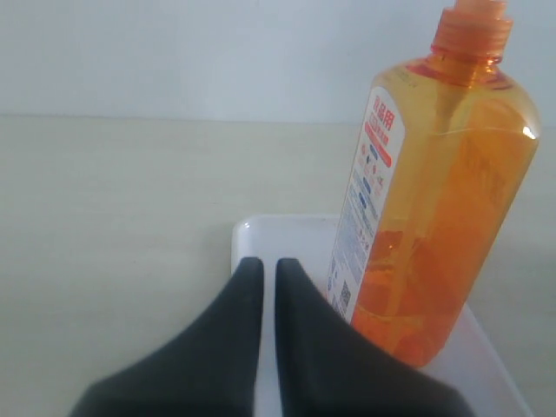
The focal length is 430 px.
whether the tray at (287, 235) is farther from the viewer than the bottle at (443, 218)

Yes

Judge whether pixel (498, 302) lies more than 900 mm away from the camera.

No

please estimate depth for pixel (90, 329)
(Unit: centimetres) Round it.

Approx. 33 cm

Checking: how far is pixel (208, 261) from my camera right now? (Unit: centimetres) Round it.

Approx. 40 cm

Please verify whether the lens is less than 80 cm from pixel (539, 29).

Yes

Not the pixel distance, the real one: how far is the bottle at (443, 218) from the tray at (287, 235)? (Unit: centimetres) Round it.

Approx. 21 cm

